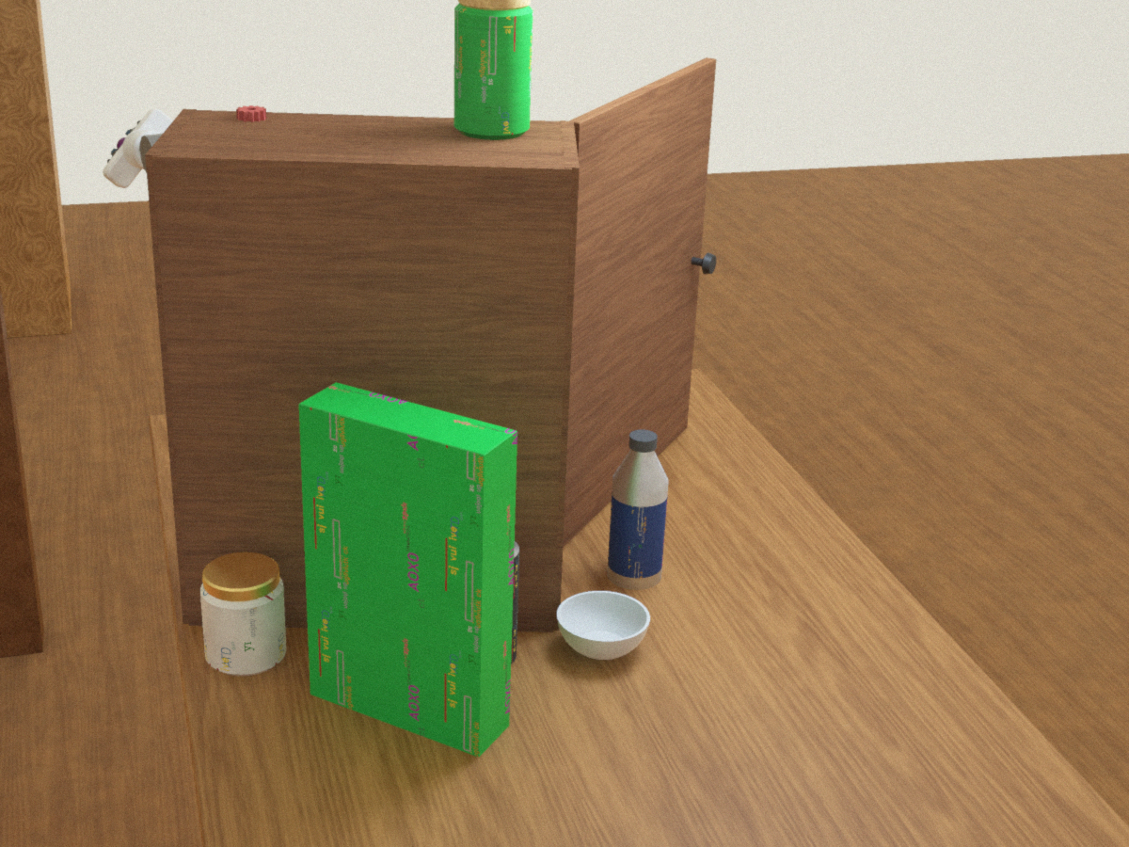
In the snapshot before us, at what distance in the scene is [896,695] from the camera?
1.534 meters

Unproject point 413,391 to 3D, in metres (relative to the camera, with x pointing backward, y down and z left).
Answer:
(-1.492, -0.031, 0.147)

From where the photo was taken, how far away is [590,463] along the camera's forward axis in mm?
1789

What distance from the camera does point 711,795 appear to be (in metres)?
1.382

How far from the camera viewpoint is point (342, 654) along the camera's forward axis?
145.5cm

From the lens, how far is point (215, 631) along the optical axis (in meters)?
1.499

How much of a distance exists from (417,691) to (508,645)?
0.096 meters

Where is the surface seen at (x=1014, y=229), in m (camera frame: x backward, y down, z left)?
(-6.052, -0.768, -1.778)

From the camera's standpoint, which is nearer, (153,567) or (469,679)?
(469,679)

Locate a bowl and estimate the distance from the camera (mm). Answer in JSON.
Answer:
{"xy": [602, 623], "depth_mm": 1616}

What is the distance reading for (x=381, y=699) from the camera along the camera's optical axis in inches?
57.17

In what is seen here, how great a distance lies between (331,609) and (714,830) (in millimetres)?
407

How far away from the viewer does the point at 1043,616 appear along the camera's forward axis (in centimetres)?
344.3

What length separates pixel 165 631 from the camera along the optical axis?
3254mm

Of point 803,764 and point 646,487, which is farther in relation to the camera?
point 646,487

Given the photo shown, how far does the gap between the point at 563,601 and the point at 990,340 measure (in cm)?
366.6

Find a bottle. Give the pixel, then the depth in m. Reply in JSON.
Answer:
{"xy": [638, 516], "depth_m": 1.659}

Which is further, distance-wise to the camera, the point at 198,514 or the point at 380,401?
the point at 198,514

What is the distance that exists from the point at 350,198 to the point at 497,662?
447 mm
